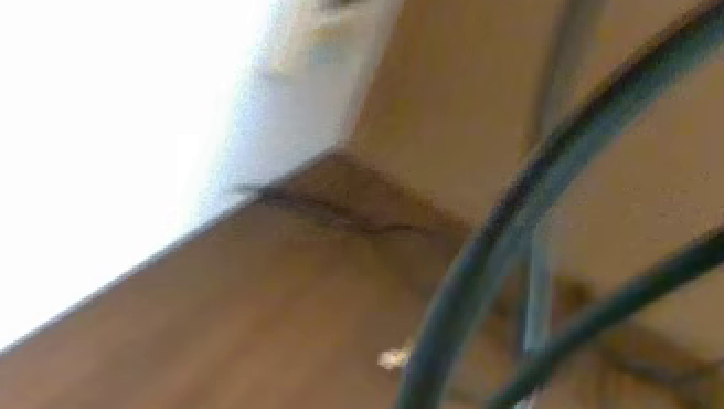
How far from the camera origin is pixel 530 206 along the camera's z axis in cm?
9.9

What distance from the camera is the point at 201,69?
485mm

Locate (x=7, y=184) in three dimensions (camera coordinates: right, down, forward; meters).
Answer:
(-0.177, -0.009, 0.373)

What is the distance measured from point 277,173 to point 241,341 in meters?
0.237

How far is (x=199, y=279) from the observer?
559mm

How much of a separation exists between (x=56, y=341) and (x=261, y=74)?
24.6 centimetres

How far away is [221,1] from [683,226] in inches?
19.62

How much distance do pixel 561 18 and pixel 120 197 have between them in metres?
0.449

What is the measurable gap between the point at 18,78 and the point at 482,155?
1.709ft

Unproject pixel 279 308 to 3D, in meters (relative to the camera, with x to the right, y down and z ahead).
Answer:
(-0.064, 0.082, 0.563)

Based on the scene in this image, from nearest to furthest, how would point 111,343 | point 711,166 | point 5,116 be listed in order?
point 5,116
point 111,343
point 711,166

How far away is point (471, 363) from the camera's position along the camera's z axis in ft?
1.925

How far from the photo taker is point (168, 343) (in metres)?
0.492

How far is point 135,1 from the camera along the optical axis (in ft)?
1.276

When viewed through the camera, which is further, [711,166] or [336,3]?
[711,166]

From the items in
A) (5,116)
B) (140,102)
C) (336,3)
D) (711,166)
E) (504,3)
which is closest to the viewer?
(5,116)

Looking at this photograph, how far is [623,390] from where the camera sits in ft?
2.065

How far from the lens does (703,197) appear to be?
0.686m

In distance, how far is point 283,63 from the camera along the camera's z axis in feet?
1.864

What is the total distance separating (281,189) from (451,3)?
256 mm

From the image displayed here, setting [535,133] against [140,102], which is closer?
[140,102]

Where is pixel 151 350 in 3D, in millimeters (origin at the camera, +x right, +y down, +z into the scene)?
(-140, 97, 482)

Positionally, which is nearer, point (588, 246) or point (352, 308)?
point (352, 308)
